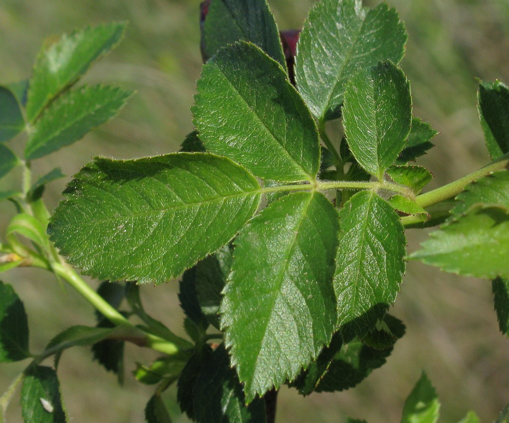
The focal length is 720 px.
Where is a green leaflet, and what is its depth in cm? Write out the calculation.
Pixel: (152, 214)
Edges: (50, 237), (258, 191)
Apparent size = sqrt((258 - 50)^2 + (237 - 191)^2) = 213 px
Actual size ≈ 2.9 cm
Distance from the camera = focal length * actual size / apparent size = 720 * 2.9 / 213 = 9.8 cm
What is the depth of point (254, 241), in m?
0.10
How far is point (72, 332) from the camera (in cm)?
12.6
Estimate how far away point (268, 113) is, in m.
0.10
